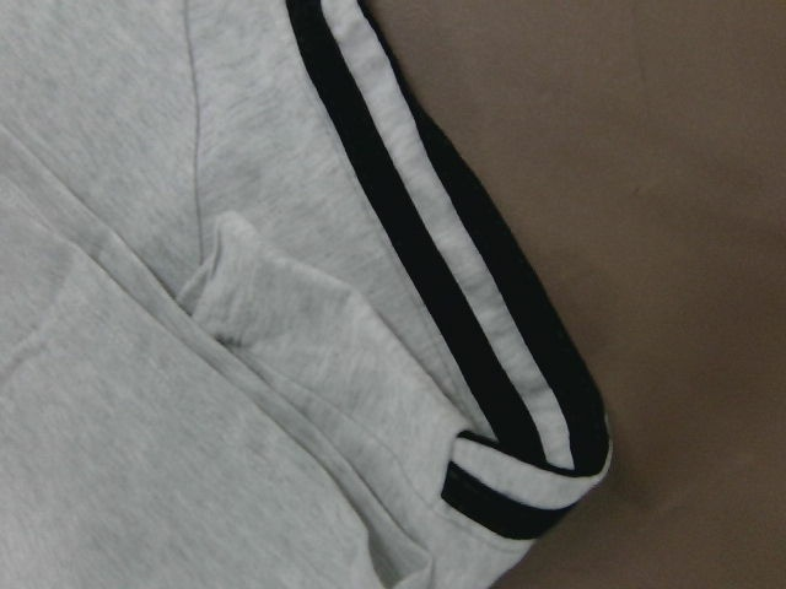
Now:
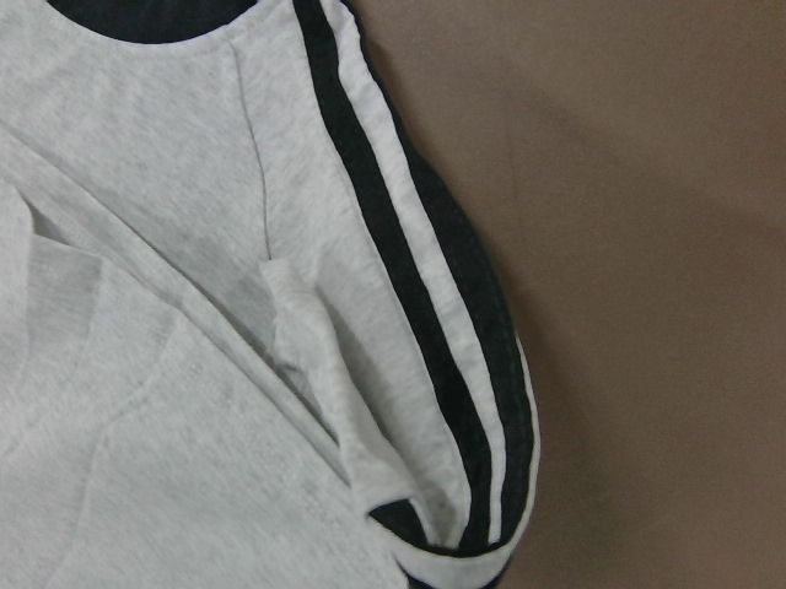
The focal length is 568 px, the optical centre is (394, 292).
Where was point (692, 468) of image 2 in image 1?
out of view
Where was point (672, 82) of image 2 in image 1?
out of view
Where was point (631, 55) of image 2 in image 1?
out of view
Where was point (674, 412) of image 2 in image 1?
out of view
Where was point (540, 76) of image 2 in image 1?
out of view
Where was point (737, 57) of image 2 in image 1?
out of view
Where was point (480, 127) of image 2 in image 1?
out of view
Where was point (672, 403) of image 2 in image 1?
out of view
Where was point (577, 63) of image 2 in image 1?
out of view
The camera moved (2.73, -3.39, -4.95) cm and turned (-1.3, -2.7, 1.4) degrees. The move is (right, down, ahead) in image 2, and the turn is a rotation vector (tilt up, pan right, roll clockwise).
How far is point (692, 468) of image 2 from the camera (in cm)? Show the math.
Match in image 1: out of view, so can't triangulate
Depth ≈ 18.6 cm
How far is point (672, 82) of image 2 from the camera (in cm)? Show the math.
Match in image 1: out of view, so can't triangulate
Depth ≈ 17.8 cm
